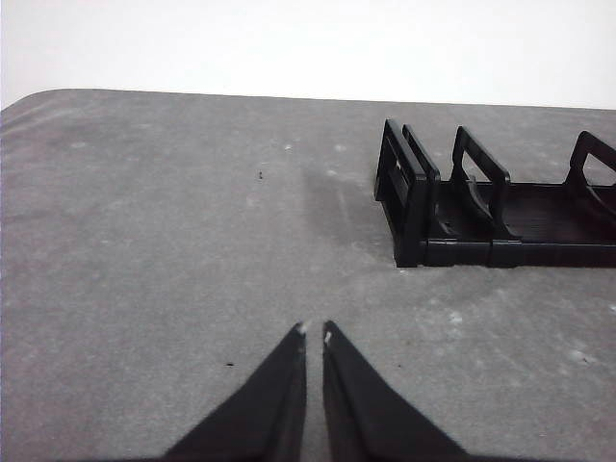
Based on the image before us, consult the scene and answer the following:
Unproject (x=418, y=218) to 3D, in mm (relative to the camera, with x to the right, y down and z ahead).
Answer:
(76, -10, 325)

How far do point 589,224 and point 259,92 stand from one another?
504 millimetres

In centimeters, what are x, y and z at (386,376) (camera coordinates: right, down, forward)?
(4.1, 8.5, 25.4)

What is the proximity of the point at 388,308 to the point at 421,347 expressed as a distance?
0.038 m

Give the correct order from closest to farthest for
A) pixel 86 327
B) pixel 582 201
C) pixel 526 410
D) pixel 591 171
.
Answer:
pixel 526 410 < pixel 86 327 < pixel 582 201 < pixel 591 171

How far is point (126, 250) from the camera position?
0.342 metres

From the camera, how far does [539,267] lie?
13.92 inches

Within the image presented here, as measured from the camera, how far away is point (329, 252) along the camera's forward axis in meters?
0.354

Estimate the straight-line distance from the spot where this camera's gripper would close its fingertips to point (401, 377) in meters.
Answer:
0.151

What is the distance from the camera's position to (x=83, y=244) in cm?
34.5

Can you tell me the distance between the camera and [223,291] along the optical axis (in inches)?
12.16

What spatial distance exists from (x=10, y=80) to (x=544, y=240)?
0.769 meters

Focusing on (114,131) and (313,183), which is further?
(114,131)

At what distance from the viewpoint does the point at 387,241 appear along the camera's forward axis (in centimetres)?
37.3

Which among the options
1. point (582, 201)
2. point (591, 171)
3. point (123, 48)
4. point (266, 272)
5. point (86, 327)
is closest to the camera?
point (86, 327)

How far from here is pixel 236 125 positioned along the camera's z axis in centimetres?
58.6

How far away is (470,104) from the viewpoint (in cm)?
71.9

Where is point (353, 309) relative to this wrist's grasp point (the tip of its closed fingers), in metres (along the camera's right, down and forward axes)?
(0.025, 0.024, 0.177)

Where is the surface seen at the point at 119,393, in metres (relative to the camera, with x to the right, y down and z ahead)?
(-0.105, 0.087, 0.237)

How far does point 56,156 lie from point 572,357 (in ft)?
1.678

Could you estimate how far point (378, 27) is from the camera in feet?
2.178

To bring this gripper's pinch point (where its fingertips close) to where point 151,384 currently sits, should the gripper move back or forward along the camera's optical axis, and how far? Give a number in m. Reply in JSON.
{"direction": "forward", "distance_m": 0.119}

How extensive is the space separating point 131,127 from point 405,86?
0.422m

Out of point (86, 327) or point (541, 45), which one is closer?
point (86, 327)

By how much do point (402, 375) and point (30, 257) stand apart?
0.282 m

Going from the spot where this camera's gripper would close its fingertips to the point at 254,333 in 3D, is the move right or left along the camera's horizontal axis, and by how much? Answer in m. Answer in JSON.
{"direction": "left", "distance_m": 0.039}

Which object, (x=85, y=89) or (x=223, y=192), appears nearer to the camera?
(x=223, y=192)
